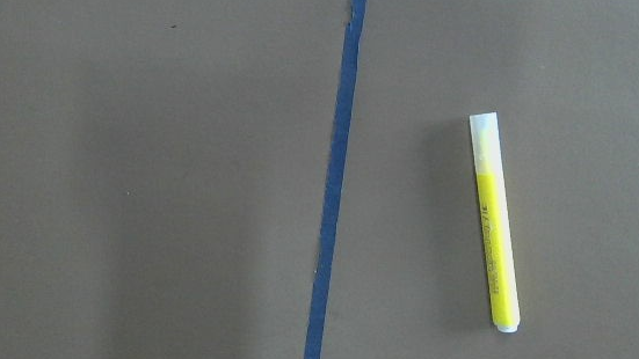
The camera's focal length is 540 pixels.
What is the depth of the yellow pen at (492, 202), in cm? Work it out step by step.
True size ≈ 13.4 cm
Opposite edges: (482, 113), (507, 331)
Size in the image = √((507 − 482)² + (331 − 113)²) = 219 px
Depth = focal length × true size / size in the image = 540 × 13.4 / 219 = 33.0 cm
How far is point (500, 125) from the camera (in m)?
0.327
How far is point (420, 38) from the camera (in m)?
0.325
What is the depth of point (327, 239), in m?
0.333
